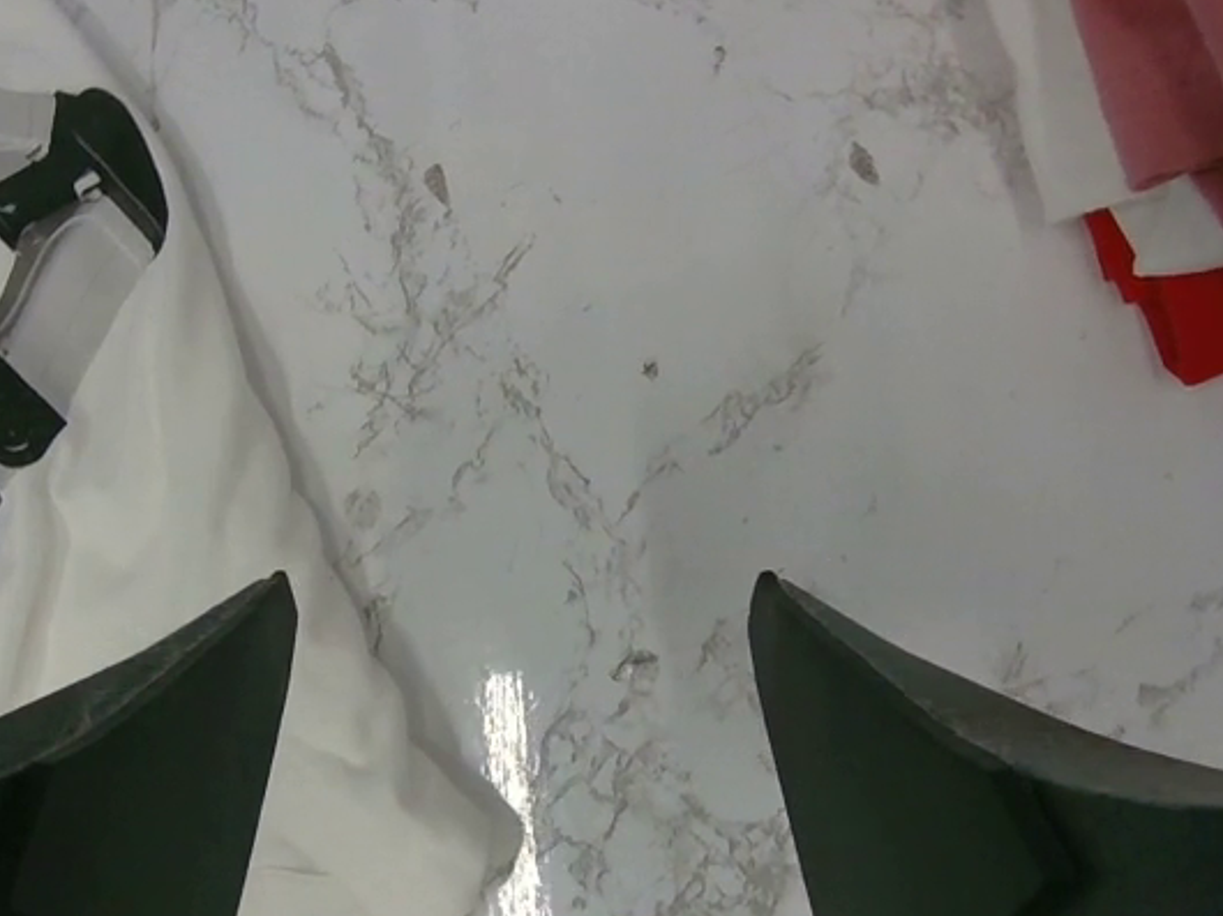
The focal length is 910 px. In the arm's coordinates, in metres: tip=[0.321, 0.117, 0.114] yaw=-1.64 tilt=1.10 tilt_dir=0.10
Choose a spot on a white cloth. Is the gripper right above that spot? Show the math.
White cloth: at (158, 508)
Going straight down, the gripper lands at: (646, 627)
Gap right in the picture ≈ -0.162 m
Gap up in the picture ≈ 0.043 m
Picture right, in the arm's axes = (cos(yaw), sin(yaw)) = (cos(-1.64), sin(-1.64)) = (-0.069, -0.998)
Picture up, in the arm's axes = (-sin(yaw), cos(yaw)) = (0.998, -0.069)
Move = gap right * picture right + gap up * picture up = -0.162 * (-0.069, -0.998) + 0.043 * (0.998, -0.069) = (0.054, 0.159) m
Target = tip + move = (0.321, 0.117) + (0.054, 0.159) = (0.375, 0.276) m
Distance to move = sqrt(0.054^2 + 0.159^2) = 0.168 m
Lined up (within 0.02 m)? 0.168 >= 0.02, so no
